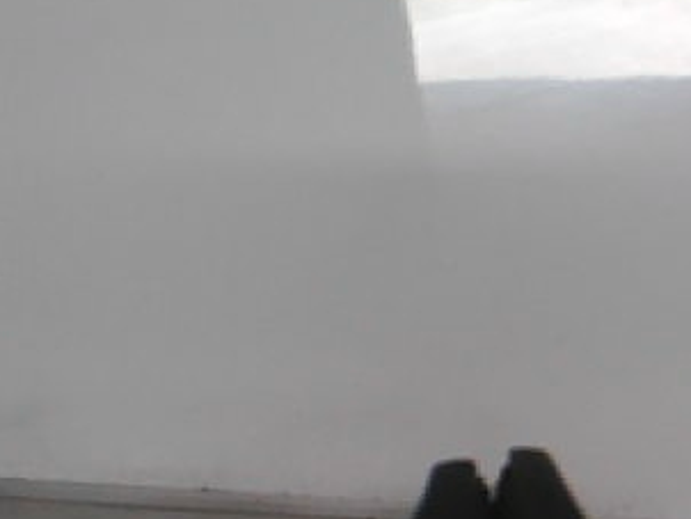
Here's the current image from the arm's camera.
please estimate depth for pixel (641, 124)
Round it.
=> It's roughly 0.16 metres from the lens.
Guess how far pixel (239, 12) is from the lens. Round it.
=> That's 0.18 metres.
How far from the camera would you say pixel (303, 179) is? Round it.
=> Roughly 0.17 metres from the viewpoint.
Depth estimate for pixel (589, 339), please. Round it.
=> 0.16 metres.
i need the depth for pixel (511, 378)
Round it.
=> 0.16 metres from the camera.
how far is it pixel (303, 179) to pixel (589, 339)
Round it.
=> They're about 0.05 metres apart.
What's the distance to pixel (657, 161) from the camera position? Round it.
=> Estimated at 0.16 metres.
